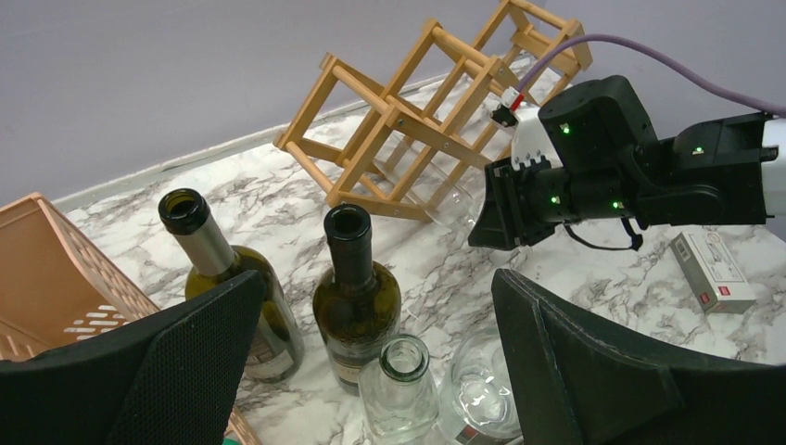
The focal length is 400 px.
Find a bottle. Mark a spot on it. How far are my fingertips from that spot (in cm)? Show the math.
Where the fingertips would meet: at (376, 278), depth ≈ 14.9 cm
Bottle: at (356, 301), depth ≈ 30.2 cm
Forward = object depth - fingertip depth = 30.2 - 14.9 = 15.3 cm
Right of the fingertips ≈ -2.3 cm
Down from the fingertips ≈ 3.7 cm
Total distance = √(forward² + right² + down²) = √(15.3² + (-2.3)² + 3.7²) = 15.9 cm
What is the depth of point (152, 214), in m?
0.606
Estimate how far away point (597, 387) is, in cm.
7.6
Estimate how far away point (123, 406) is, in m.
0.071
